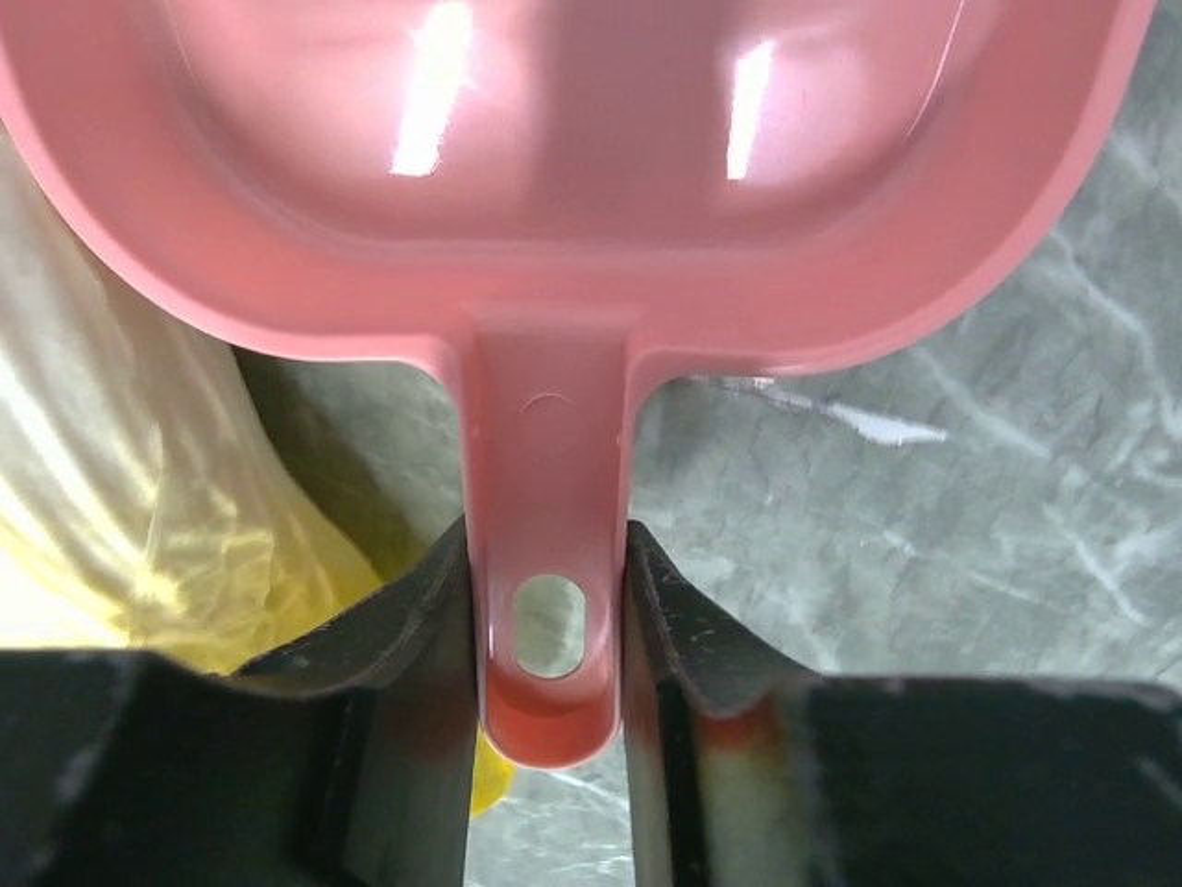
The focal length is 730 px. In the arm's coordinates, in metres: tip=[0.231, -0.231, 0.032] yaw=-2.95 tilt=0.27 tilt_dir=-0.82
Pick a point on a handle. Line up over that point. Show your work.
Handle: at (547, 424)
Where the gripper would land: (579, 464)
Offset right in the image ≈ 0.001 m
Offset up in the image ≈ 0.037 m
Image right, in the arm's axes = (cos(yaw), sin(yaw)) = (cos(-2.95), sin(-2.95)) = (-0.982, -0.190)
Image up, in the arm's axes = (-sin(yaw), cos(yaw)) = (0.190, -0.982)
Move = offset right * image right + offset up * image up = 0.001 * (-0.982, -0.190) + 0.037 * (0.190, -0.982) = (0.006, -0.037) m
Target = tip + move = (0.231, -0.231) + (0.006, -0.037) = (0.237, -0.268) m
Length of the move = sqrt(0.006^2 + (-0.037)^2) = 0.037 m
Lined up to begin with (within 0.02 m)? 0.037 >= 0.02, so no
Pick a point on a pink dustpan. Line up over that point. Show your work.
Pink dustpan: at (567, 204)
Where the gripper would land: (579, 464)
Offset right in the image ≈ -0.001 m
Offset up in the image ≈ 0.062 m
Image right, in the arm's axes = (cos(yaw), sin(yaw)) = (cos(-2.95), sin(-2.95)) = (-0.982, -0.190)
Image up, in the arm's axes = (-sin(yaw), cos(yaw)) = (0.190, -0.982)
Move = offset right * image right + offset up * image up = -0.001 * (-0.982, -0.190) + 0.062 * (0.190, -0.982) = (0.013, -0.061) m
Target = tip + move = (0.231, -0.231) + (0.013, -0.061) = (0.244, -0.292) m
Length of the move = sqrt(0.013^2 + (-0.061)^2) = 0.062 m
Lined up to begin with (within 0.02 m)? 0.062 >= 0.02, so no
